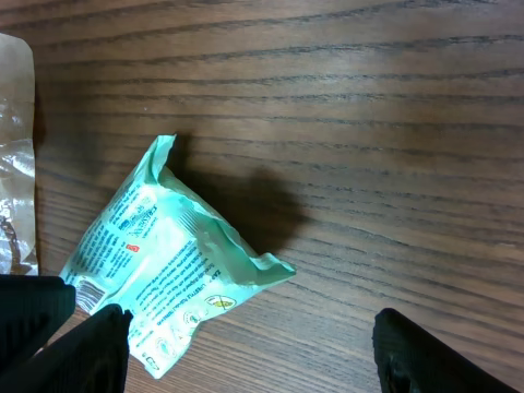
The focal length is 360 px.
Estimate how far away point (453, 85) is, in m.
0.11
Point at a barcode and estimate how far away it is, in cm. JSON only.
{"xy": [88, 293], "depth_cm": 18.2}
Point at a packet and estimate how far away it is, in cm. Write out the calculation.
Pixel: (164, 261)
Edges: (109, 202), (213, 317)
Size in the image = √((213 − 109)² + (317 − 202)²) = 155 px
Physical size ≈ 6.3 cm
Depth = focal length × physical size / size in the image = 360 × 6.3 / 155 = 14.6 cm
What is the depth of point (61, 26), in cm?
14.9
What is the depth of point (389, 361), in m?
0.09
